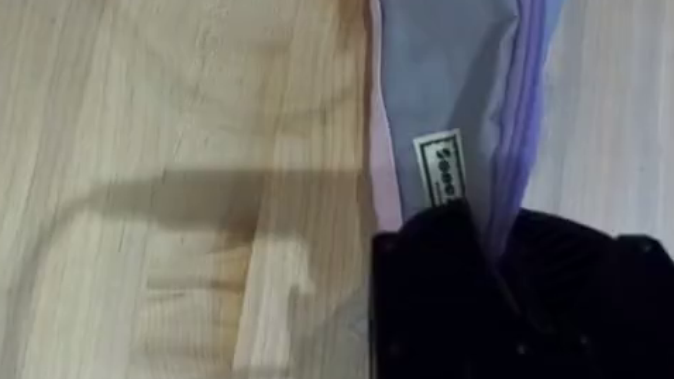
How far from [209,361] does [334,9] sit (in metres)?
0.186

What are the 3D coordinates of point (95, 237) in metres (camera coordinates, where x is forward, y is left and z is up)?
(0.247, 0.113, -0.022)

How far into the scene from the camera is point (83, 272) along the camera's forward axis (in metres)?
0.245

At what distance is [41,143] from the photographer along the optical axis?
24.8 centimetres

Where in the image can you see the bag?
[456, 69]

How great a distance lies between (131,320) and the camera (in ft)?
0.806

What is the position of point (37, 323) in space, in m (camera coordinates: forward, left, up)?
(0.242, 0.136, -0.061)

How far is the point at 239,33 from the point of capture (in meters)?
0.260

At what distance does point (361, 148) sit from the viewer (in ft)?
0.861

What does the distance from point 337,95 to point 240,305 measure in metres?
0.115

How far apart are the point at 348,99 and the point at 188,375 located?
154mm

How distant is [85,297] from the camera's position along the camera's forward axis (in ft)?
0.802

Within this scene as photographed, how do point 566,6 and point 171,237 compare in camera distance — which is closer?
point 171,237

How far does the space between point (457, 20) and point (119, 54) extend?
164 mm

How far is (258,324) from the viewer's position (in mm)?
251

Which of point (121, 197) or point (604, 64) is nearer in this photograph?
point (121, 197)

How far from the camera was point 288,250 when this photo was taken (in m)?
0.255
